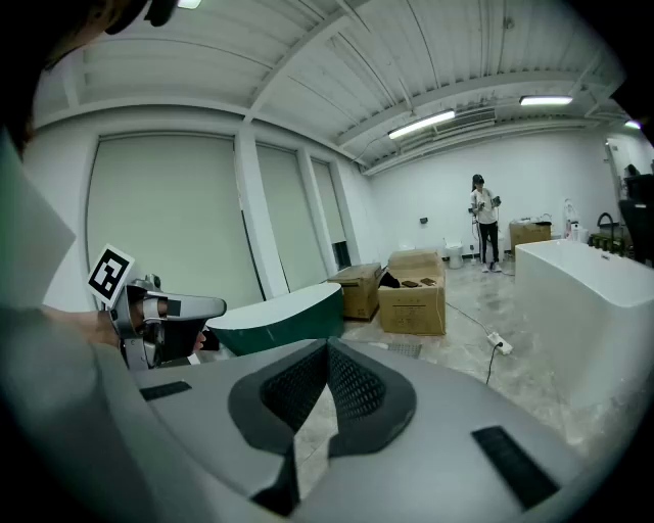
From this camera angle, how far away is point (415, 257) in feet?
4.905

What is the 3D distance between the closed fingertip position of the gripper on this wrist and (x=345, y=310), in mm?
1731

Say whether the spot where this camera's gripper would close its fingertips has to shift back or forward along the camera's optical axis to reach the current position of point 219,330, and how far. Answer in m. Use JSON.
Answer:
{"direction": "forward", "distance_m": 0.636}

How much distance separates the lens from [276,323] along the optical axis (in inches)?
31.21

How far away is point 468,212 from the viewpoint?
2580 mm

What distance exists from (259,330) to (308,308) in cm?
36.0

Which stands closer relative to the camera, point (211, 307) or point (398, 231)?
point (211, 307)

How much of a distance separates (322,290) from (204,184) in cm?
163.8

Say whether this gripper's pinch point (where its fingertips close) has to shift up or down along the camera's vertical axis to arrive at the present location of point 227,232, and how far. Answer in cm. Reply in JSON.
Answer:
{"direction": "up", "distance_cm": 37.9}

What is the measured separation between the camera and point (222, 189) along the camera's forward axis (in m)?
1.379

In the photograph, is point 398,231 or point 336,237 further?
point 398,231

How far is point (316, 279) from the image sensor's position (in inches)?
87.44

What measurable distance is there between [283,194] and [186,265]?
1.427m

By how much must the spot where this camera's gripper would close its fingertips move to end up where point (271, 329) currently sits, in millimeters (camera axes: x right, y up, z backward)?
(-296, -302, -666)

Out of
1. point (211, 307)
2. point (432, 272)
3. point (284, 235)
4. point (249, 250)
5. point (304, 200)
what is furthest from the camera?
point (304, 200)

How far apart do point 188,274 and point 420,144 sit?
14.456 ft

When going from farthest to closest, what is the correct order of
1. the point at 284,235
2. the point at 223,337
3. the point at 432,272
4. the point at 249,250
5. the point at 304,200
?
1. the point at 304,200
2. the point at 284,235
3. the point at 249,250
4. the point at 432,272
5. the point at 223,337

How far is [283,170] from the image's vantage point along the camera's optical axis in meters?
1.963

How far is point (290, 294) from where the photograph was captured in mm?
1590

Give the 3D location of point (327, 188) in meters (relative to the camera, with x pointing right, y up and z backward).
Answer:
(0.002, 1.406, -2.705)

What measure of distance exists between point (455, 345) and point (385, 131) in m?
3.502

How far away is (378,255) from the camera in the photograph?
361.4cm

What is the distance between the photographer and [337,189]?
281.8 centimetres

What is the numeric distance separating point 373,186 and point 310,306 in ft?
12.675

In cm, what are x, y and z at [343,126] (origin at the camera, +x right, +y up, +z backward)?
(28.1, 235.7, -211.6)

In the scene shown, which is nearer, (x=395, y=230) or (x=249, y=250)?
(x=249, y=250)

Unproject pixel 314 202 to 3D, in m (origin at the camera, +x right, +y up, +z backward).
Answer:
(-0.195, 0.902, -2.181)
